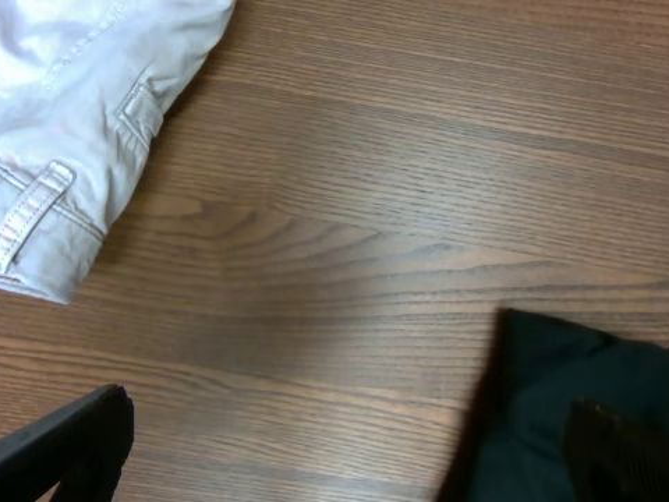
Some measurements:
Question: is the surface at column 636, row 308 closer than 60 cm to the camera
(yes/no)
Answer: Yes.

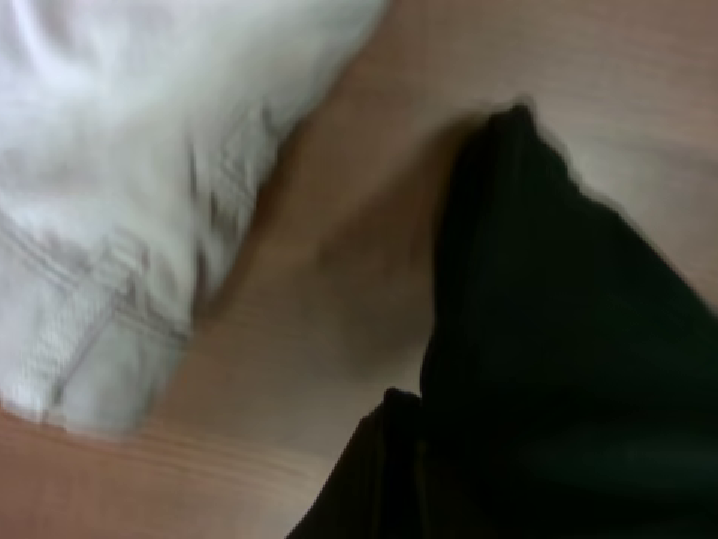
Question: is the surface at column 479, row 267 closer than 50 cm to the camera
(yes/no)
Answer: Yes.

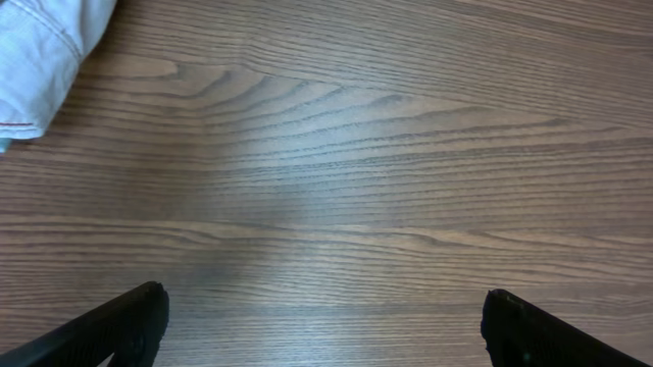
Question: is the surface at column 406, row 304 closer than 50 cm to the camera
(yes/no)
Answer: Yes.

